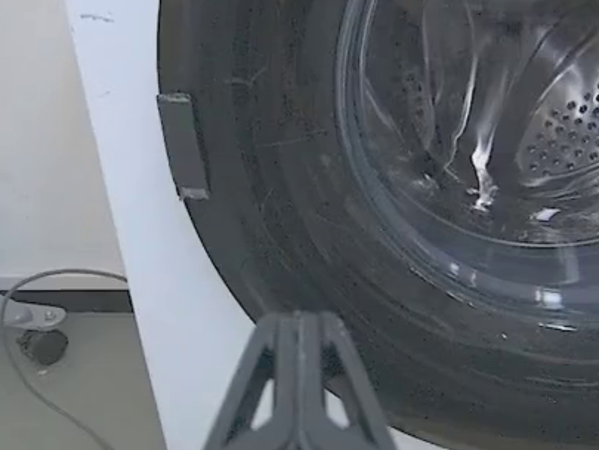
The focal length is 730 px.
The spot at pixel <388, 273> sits 47.0 cm from the camera.
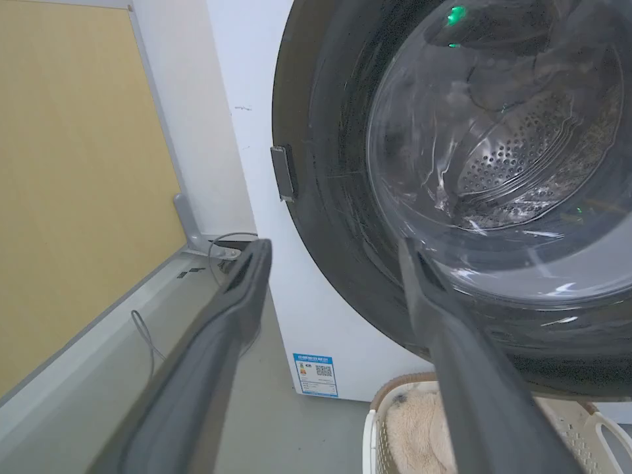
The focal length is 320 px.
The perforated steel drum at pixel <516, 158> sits 36.2 cm from the camera.
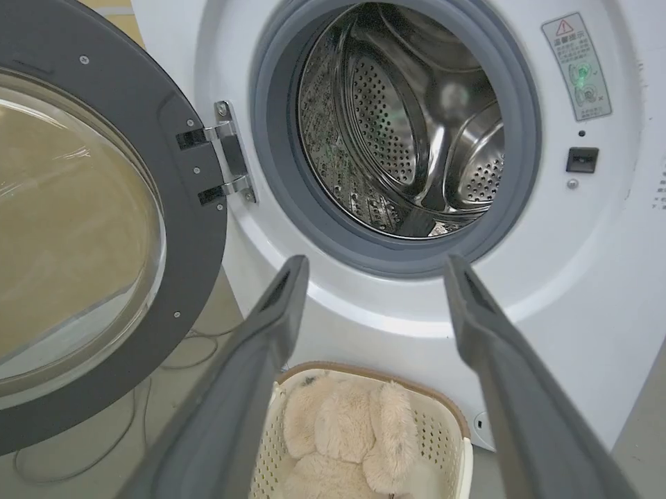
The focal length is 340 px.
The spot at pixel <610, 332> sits 30.4 cm from the camera.
